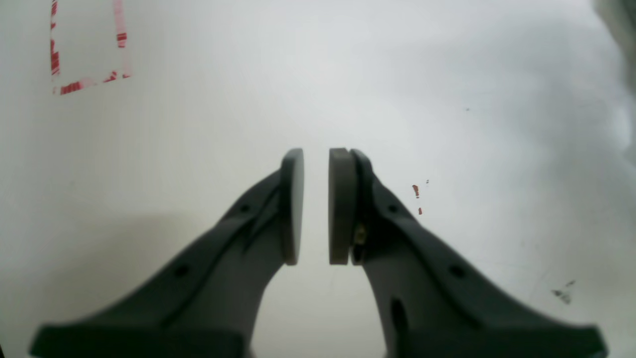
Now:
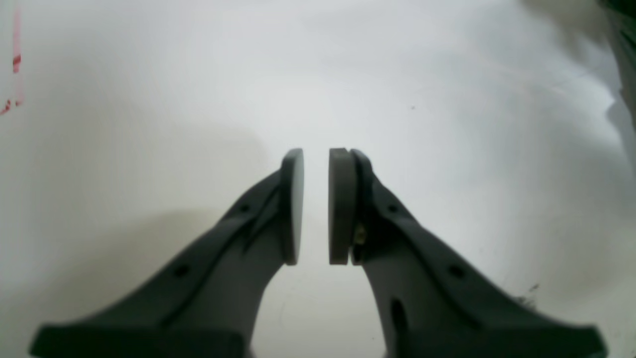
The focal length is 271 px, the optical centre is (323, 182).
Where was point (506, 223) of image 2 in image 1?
[547, 219]
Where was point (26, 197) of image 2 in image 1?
[118, 154]
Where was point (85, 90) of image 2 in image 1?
[177, 69]
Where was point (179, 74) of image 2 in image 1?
[259, 61]
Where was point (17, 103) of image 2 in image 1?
[119, 75]
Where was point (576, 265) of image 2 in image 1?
[615, 267]
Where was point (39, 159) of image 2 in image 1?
[133, 123]
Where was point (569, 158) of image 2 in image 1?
[615, 165]
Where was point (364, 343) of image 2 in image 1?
hidden
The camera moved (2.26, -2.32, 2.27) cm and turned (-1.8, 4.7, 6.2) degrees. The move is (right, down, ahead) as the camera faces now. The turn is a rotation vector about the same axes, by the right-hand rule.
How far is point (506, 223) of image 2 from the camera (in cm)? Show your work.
In image 1: (547, 219)
Lens distortion: small
With the camera's turn undone = (547, 219) rotated by (1.8, -4.7, -6.2) degrees = (513, 187)
Shift in y = 187 - 223 = -36 px
Pixels from centre = 187 - 182 = 5 px
Depth = (focal length × move down - pixels from centre × move ahead) / shift = (271 × (-2.32) - 5 × 2.27) / (-36) = (-628.72 - 11.35) / (-36) = -640.07 / (-36) = 17.8 cm
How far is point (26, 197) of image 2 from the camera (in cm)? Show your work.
In image 1: (118, 154)
Lens distortion: too large to triangulate
Depth ≈ 20.3 cm
